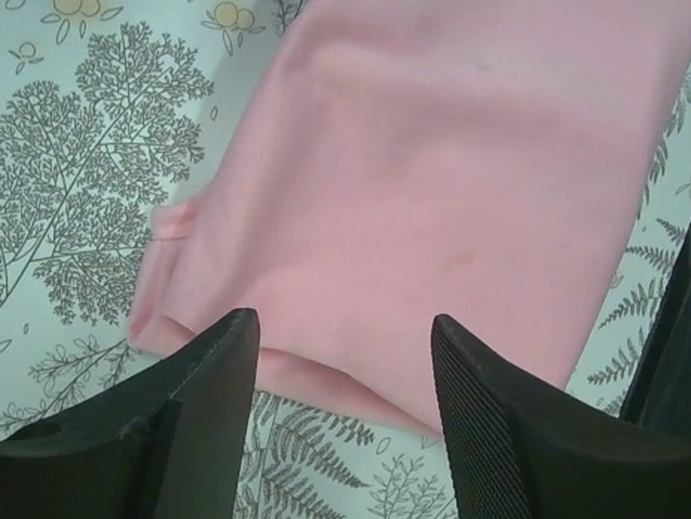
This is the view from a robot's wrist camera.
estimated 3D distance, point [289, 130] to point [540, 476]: 6.6 inches
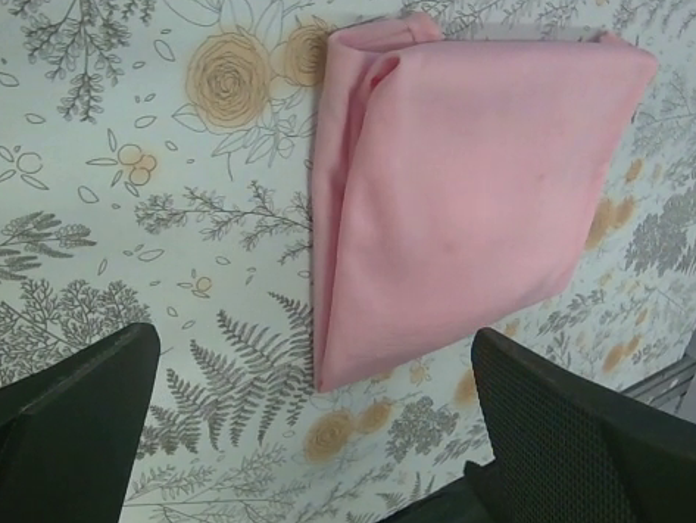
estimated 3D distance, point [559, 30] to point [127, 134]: 10.8 inches
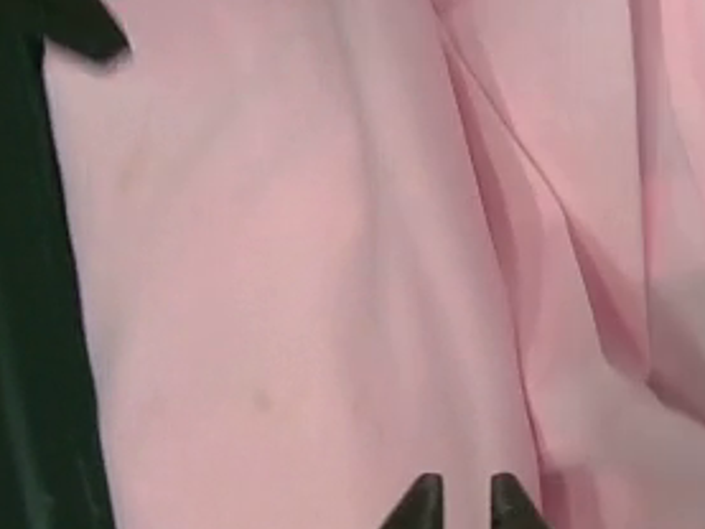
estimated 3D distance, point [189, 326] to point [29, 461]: 6.4 inches
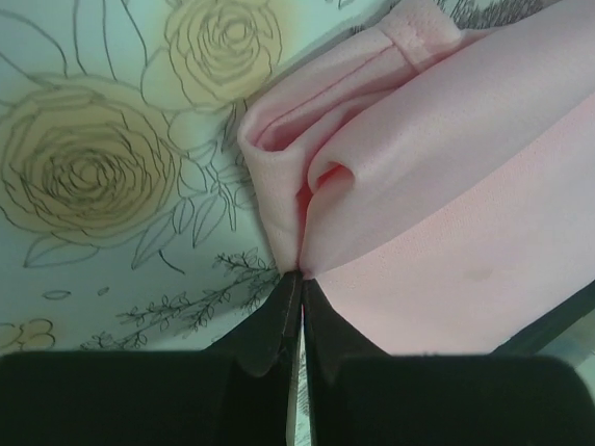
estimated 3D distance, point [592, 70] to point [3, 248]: 6.6 inches
